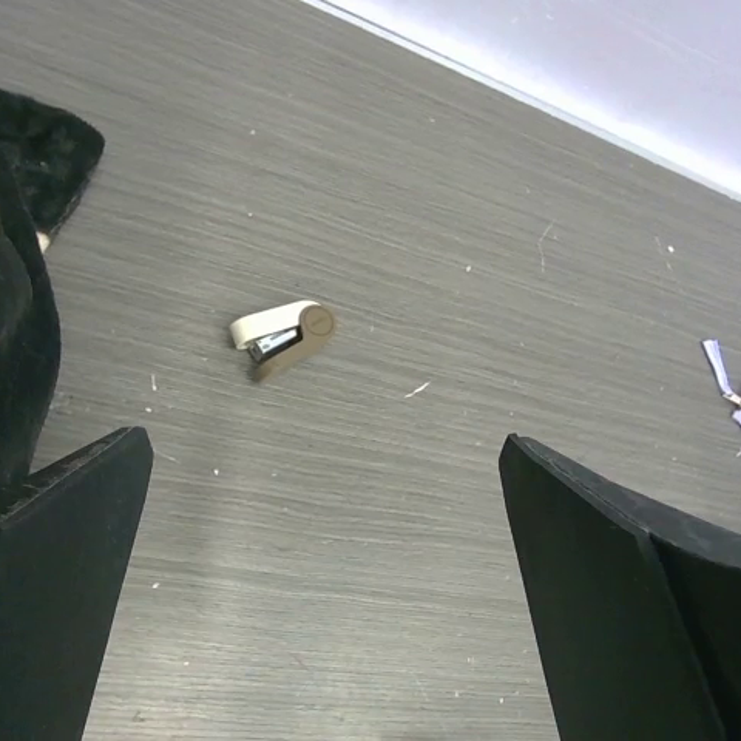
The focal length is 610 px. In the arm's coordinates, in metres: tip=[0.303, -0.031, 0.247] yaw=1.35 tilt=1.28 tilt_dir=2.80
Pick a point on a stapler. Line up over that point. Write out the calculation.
Stapler: pixel (281, 335)
Going straight down, the gripper lands at: (175, 538)
Gap right in the picture ≈ 0.050 m
Gap up in the picture ≈ 0.126 m
Picture right, in the arm's axes = (cos(yaw), sin(yaw)) = (cos(1.35), sin(1.35)) = (0.219, 0.976)
Picture up, in the arm's axes = (-sin(yaw), cos(yaw)) = (-0.976, 0.219)
Move = gap right × picture right + gap up × picture up = 0.050 × (0.219, 0.976) + 0.126 × (-0.976, 0.219) = (-0.112, 0.076) m
Goal = tip + move = (0.303, -0.031) + (-0.112, 0.076) = (0.191, 0.045) m
Distance to move = √((-0.112)² + 0.076²) = 0.135 m
Lined up to begin with (within 0.02 m)? 0.135 ≥ 0.02, so no
